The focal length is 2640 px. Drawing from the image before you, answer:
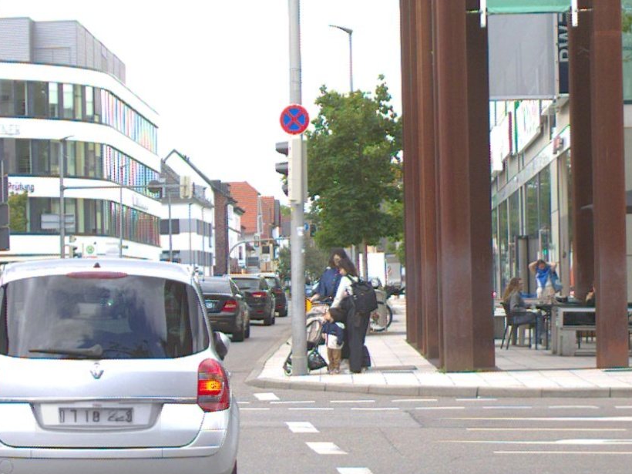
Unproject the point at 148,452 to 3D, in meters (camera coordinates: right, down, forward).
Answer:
(-0.92, 1.18, 14.51)

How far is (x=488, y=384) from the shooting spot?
101 feet

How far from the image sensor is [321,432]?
24.0m

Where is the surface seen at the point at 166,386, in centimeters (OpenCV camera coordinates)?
(-83, 82, 1460)

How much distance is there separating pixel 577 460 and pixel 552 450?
764 millimetres

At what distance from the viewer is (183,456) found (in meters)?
14.5

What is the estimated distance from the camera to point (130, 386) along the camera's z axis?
14.6m

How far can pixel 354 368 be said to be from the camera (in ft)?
115

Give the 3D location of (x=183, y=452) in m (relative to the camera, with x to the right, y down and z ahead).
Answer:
(-0.73, 1.18, 14.55)

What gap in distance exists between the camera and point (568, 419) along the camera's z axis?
26.1 meters

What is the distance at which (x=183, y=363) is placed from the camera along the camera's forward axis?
1465cm

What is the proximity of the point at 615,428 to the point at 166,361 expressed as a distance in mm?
10820

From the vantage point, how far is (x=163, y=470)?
47.7 ft

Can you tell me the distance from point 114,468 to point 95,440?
182 millimetres

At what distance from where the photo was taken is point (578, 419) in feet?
84.7
